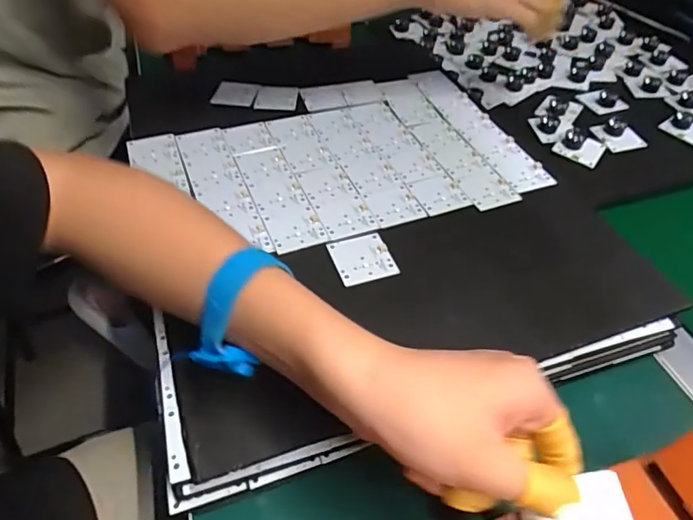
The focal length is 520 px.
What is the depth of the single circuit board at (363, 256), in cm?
39.9
